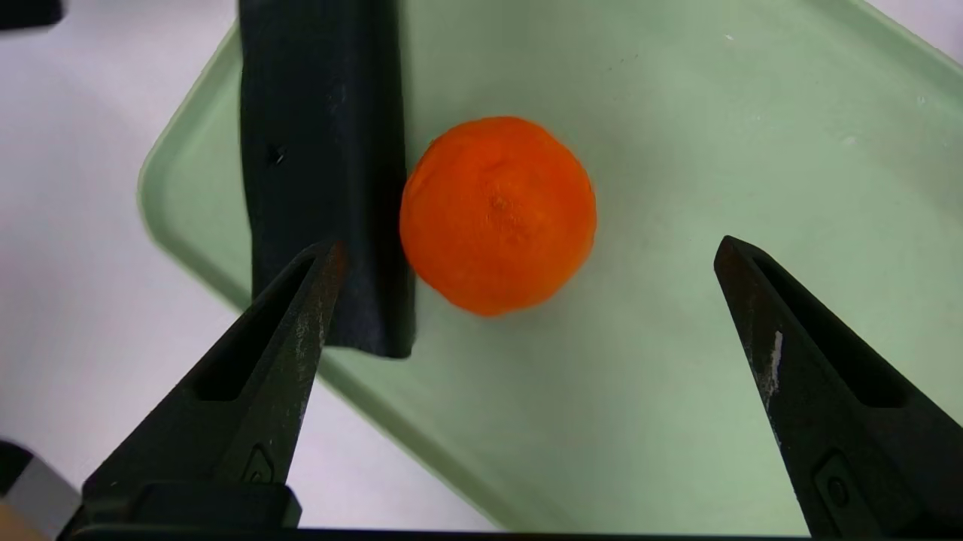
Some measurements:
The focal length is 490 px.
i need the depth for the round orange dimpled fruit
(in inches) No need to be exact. Roughly 6 inches from the viewpoint.
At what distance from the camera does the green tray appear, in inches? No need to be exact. Around 8 inches.
